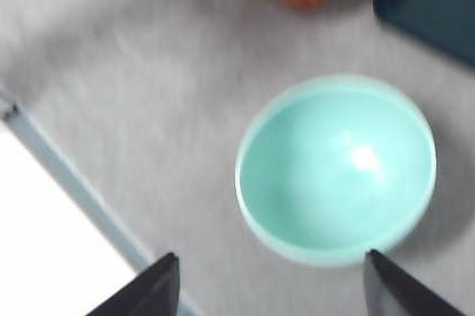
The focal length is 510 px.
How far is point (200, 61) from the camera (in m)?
0.447
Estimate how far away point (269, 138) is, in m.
0.337
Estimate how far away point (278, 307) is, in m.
0.327
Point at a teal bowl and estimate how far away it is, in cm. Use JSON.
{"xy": [336, 164], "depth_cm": 35.6}
